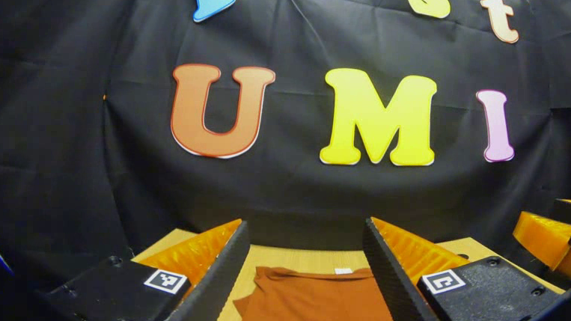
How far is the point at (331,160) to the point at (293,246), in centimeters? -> Approx. 33.8 cm.
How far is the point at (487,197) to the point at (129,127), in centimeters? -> Approx. 122.9 cm.
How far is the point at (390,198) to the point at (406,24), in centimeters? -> Approx. 62.3 cm.
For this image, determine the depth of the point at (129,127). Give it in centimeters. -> Approx. 64.4 cm.
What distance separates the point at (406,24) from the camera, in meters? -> Approx. 0.568 m.
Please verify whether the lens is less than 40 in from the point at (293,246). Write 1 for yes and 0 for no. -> 1
